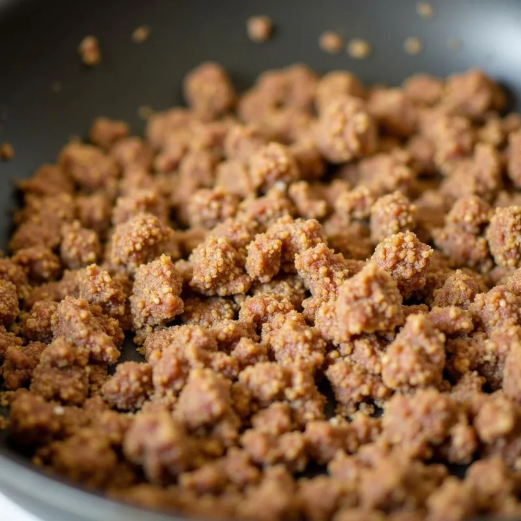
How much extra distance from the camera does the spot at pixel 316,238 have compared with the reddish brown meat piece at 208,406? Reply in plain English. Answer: The camera's distance to the spot at pixel 316,238 is greater than its distance to the reddish brown meat piece at 208,406 by 0.034 m.
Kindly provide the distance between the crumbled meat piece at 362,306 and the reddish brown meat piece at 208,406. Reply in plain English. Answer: The Euclidean distance from the crumbled meat piece at 362,306 to the reddish brown meat piece at 208,406 measures 0.040 m.
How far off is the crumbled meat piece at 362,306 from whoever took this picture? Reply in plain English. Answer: From where the picture was taken, the crumbled meat piece at 362,306 is about 0.226 m away.
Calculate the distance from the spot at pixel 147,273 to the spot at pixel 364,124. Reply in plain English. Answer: Going straight from the spot at pixel 147,273 to the spot at pixel 364,124 covers 0.074 m.
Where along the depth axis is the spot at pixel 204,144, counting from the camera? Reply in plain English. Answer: The camera depth at the spot at pixel 204,144 is 0.292 m.
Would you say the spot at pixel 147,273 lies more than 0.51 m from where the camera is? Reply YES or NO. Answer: NO
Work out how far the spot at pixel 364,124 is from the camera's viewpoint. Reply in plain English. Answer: The photo places the spot at pixel 364,124 at a depth of 0.278 m.
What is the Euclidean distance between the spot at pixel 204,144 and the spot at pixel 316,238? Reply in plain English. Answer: The real-world distance between the spot at pixel 204,144 and the spot at pixel 316,238 is approximately 0.057 m.
